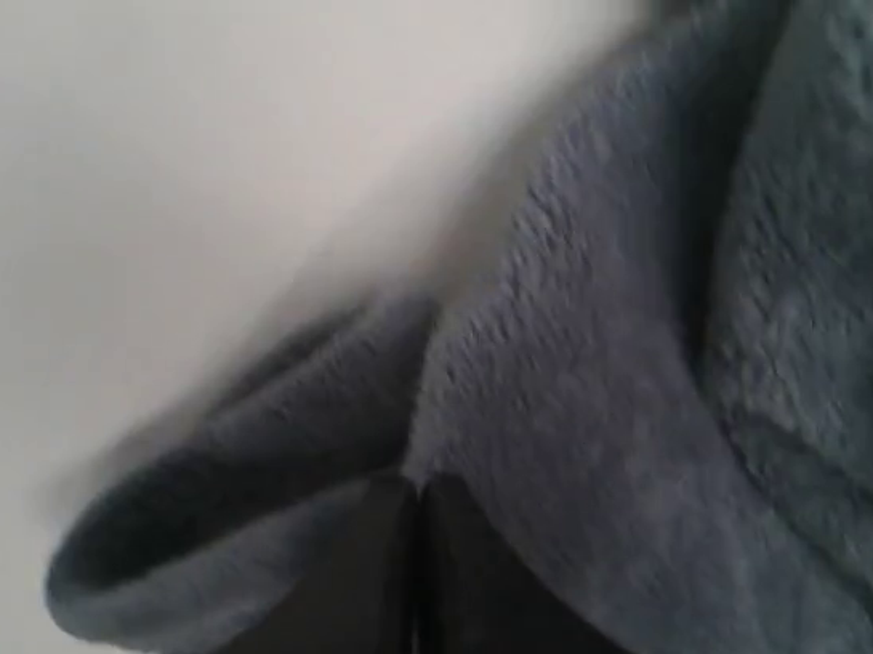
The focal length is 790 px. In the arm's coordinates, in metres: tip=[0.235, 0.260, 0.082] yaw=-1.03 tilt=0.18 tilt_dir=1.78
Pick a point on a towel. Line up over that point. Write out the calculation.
Towel: at (670, 396)
Where the gripper would land: (466, 380)
Offset right in the image ≈ 0.044 m
Offset up in the image ≈ 0.013 m, after correcting for the viewing angle (in raw pixels, the point is below the landing spot)
Image right, in the arm's axes = (cos(yaw), sin(yaw)) = (cos(-1.03), sin(-1.03)) = (0.515, -0.857)
Image up, in the arm's axes = (-sin(yaw), cos(yaw)) = (0.857, 0.515)
Move = offset right * image right + offset up * image up = 0.044 * (0.515, -0.857) + 0.013 * (0.857, 0.515) = (0.034, -0.031) m
Goal = tip + move = (0.235, 0.260) + (0.034, -0.031) = (0.269, 0.229) m
Length of the move = sqrt(0.034^2 + (-0.031)^2) = 0.046 m
Lined up already (within 0.02 m)? 0.046 >= 0.02, so no
